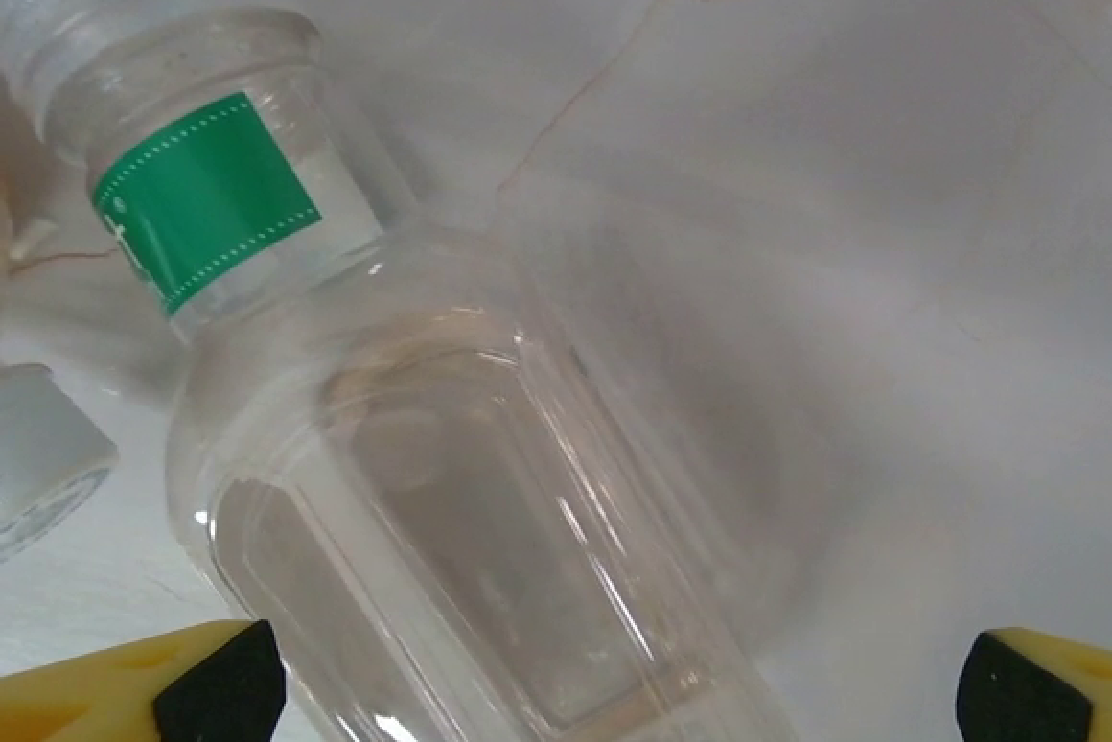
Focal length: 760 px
<question>If the fingers spread to 10 millimeters, is the lime-green label at (206, 192) too wide for them? (yes/no)</question>
<answer>yes</answer>
<question>Horizontal direction for moving the lime-green label at (206, 192) to the bottle at (403, 476)? (left/right)</question>
<answer>right</answer>
<question>For reaching the bottle at (403, 476), does the lime-green label at (206, 192) go up or down in the picture?</question>
<answer>down</answer>
<question>Is the lime-green label at (206, 192) supposed to come closer to the camera or go farther from the camera to get to the bottle at (403, 476)?</question>
<answer>farther</answer>
